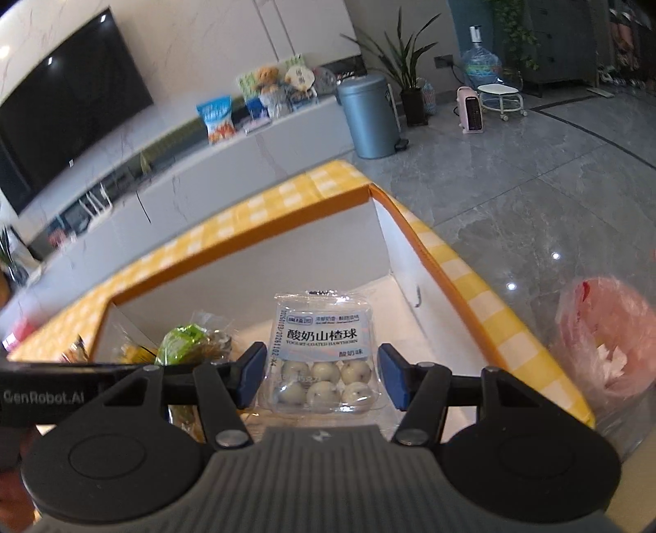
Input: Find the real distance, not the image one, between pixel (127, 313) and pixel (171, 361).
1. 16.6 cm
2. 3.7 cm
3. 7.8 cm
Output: 1
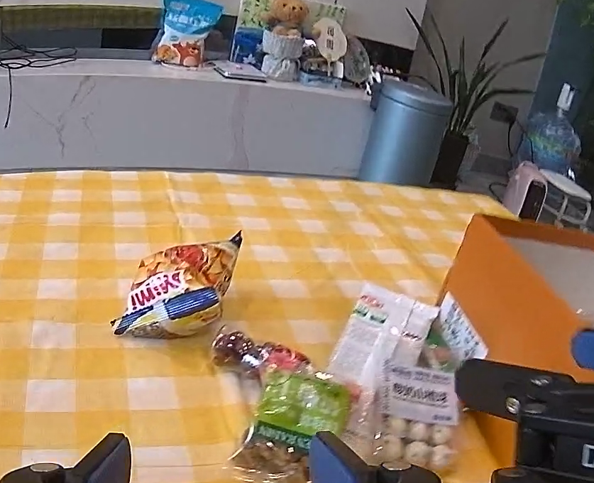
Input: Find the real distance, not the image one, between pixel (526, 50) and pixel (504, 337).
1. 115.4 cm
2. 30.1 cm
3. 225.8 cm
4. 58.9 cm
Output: 3
